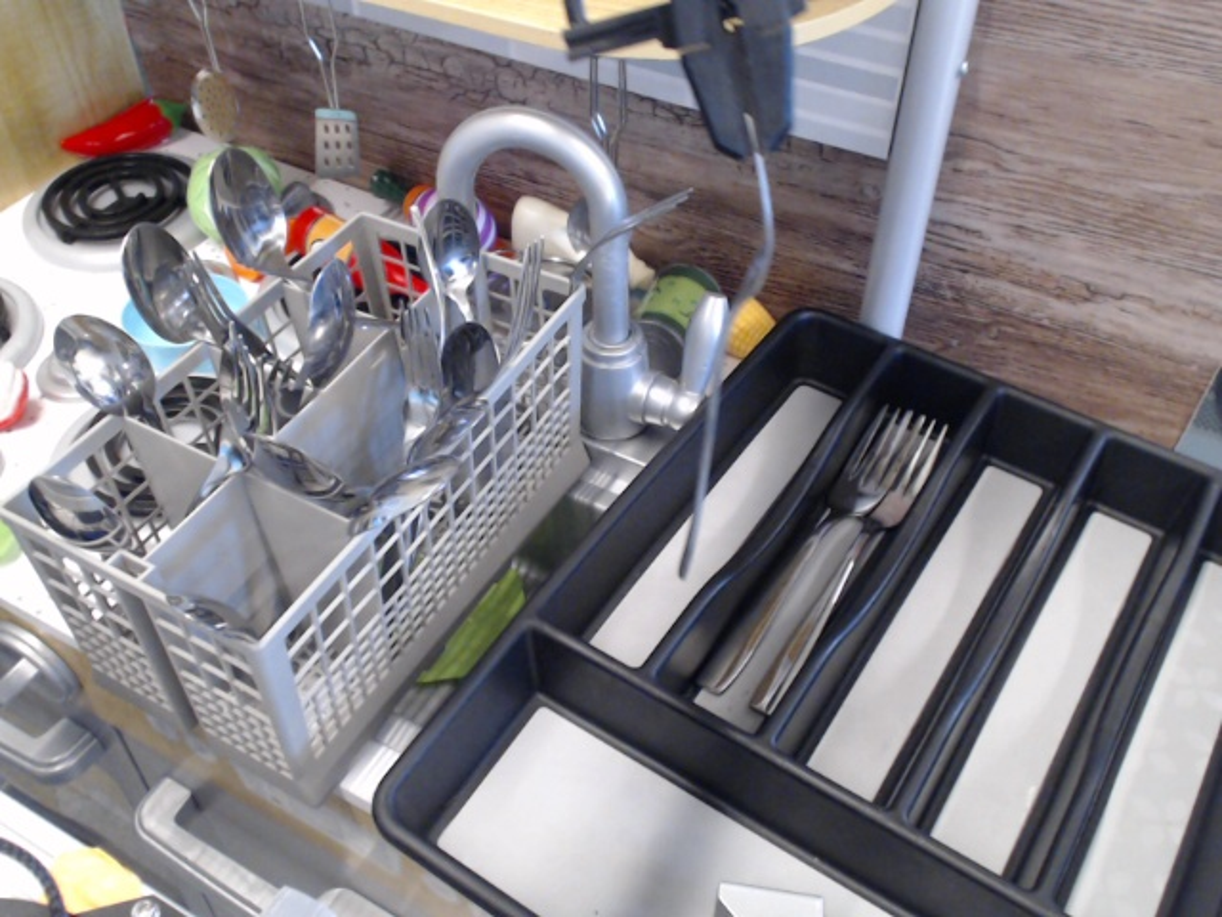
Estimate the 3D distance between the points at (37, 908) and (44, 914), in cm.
0.2
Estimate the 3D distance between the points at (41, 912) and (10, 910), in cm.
0.7
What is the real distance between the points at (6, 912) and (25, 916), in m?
0.005
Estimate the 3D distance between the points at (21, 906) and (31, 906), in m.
0.002
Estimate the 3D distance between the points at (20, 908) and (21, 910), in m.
0.001
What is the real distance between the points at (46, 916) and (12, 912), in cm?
0.8
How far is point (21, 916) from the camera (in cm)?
25.2
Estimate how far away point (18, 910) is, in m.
0.253
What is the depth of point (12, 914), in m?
0.252
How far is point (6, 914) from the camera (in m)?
0.252
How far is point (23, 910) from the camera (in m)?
0.253
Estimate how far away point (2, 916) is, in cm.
25.2
